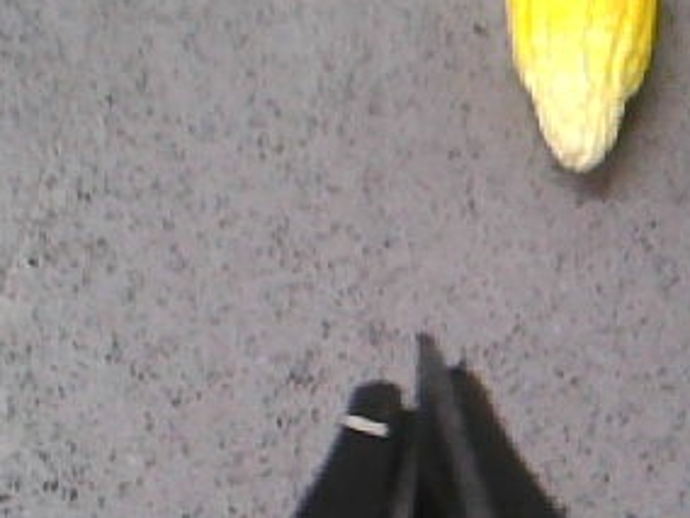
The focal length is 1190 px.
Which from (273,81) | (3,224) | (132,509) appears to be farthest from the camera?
(273,81)

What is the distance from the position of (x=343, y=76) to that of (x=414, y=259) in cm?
7.2

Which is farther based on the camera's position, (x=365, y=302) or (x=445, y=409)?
(x=365, y=302)

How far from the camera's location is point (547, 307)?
0.32 meters

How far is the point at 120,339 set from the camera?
319mm

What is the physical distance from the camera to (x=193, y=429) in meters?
0.30

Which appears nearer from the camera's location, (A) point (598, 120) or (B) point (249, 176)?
(A) point (598, 120)

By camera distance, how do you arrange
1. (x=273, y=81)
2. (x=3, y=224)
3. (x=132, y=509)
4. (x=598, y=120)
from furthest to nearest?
(x=273, y=81) > (x=3, y=224) > (x=598, y=120) > (x=132, y=509)

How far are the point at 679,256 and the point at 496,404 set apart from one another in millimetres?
68

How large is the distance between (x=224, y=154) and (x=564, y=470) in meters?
0.13

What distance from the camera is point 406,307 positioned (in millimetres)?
319

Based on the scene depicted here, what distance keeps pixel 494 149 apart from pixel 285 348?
0.09 meters

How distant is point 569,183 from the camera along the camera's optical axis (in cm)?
34.0

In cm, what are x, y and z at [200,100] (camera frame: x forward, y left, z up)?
(36.5, 4.4, 4.8)

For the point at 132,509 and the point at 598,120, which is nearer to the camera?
the point at 132,509

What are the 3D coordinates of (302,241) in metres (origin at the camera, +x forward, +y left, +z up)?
(0.333, 0.012, 0.005)

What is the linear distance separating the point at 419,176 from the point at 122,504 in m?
0.12

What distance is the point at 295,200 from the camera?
0.34 m

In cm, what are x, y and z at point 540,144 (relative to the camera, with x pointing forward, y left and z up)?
(34.8, -5.8, 3.3)

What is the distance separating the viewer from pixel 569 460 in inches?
11.51

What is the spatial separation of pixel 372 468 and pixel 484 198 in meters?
0.25

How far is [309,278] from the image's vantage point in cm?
32.6

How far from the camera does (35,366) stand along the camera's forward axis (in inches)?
12.43
